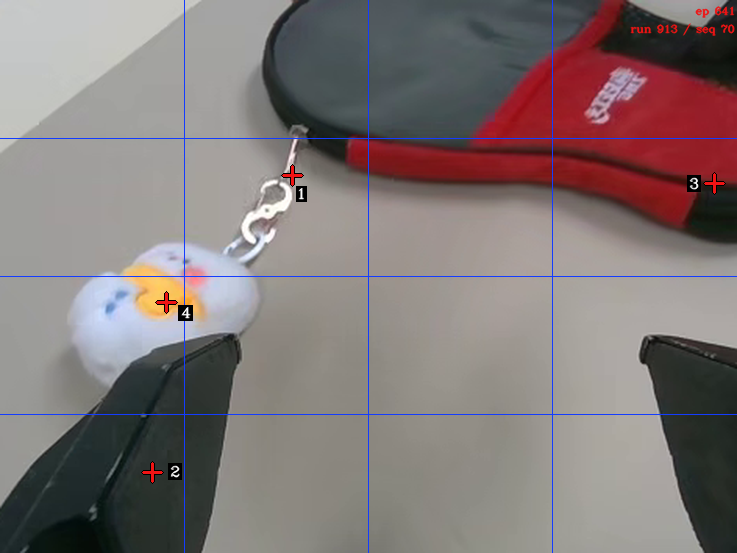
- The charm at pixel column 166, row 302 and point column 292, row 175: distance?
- 111mm
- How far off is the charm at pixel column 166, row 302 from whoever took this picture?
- 213mm
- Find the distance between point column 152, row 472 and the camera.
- 67mm
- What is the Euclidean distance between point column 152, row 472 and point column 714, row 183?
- 231mm
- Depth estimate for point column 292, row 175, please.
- 302mm
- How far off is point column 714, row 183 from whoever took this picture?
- 228mm
